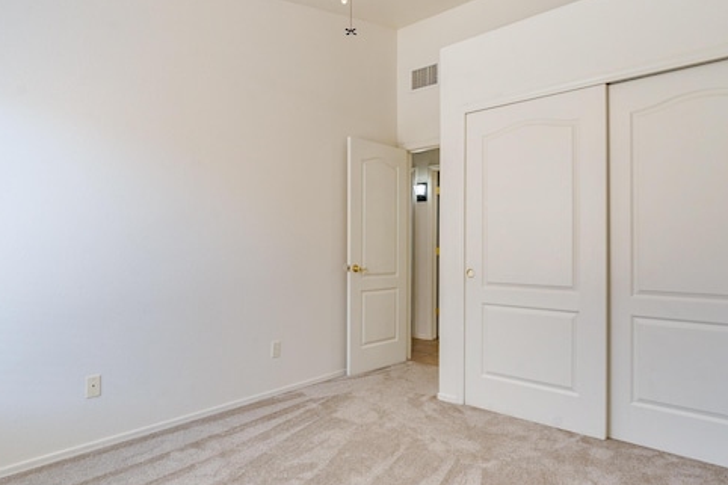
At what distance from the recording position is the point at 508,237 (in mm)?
2987

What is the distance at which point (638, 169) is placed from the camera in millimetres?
2545

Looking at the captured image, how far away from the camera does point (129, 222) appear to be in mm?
2738

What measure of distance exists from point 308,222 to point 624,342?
2.37 metres

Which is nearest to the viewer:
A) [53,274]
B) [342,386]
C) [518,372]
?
[53,274]

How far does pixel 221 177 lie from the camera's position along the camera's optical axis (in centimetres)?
315

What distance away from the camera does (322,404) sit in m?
3.21

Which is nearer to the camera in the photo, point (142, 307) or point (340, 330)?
point (142, 307)

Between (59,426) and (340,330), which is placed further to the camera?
(340,330)

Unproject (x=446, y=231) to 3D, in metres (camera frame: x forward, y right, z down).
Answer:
(3.27, 0.61, -0.08)

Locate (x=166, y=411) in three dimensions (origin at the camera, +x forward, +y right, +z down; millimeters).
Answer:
(2883, -1269, 1091)

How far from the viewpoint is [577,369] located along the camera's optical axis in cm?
269

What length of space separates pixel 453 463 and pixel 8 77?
10.1ft

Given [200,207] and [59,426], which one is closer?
[59,426]

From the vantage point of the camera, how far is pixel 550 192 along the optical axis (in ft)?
9.28

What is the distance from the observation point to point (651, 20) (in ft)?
8.03

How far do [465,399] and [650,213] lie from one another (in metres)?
1.69

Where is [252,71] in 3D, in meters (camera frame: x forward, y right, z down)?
(3.34, -0.83, -1.27)

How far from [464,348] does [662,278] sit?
130cm

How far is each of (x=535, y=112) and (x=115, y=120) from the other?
260 centimetres

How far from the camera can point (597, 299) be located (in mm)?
2633

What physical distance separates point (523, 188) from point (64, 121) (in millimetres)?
2773

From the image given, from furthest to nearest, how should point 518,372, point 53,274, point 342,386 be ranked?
point 342,386 > point 518,372 > point 53,274
